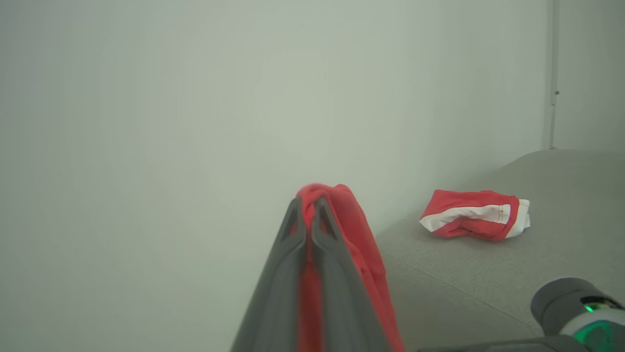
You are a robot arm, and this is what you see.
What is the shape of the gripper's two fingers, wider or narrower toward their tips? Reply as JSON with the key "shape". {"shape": "narrower toward the tips"}
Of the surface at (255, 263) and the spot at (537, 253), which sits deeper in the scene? The surface at (255, 263)
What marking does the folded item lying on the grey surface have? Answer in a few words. A white band across red
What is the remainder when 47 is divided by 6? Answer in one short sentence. The remainder is 5.
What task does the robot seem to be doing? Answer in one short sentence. It seems to be picking up or handling pieces of cloth.
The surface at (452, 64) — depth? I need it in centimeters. About 86.3 cm
